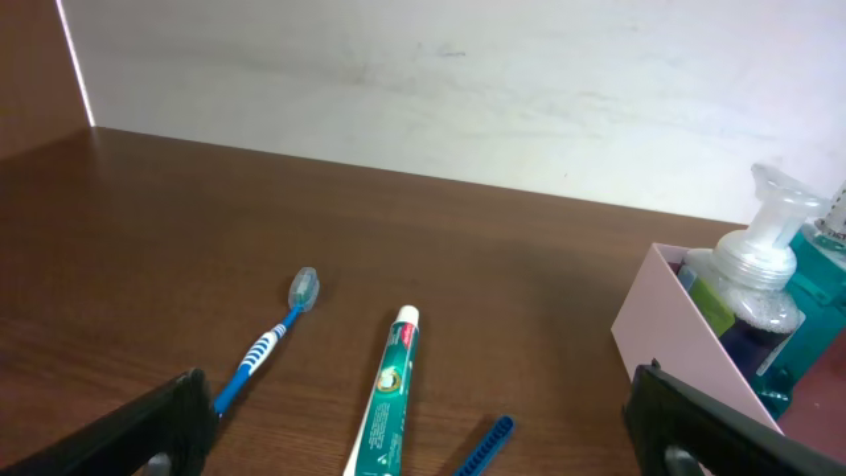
Operator: Let me know if the blue bottle located at <814, 288> or the teal Colgate toothpaste tube is nearer to the fingertips.
Robot: The teal Colgate toothpaste tube
Operator: how far left or right do the fingers have to go to be in line with the toothbrush located at <307, 283>
Robot: 9.6 centimeters left
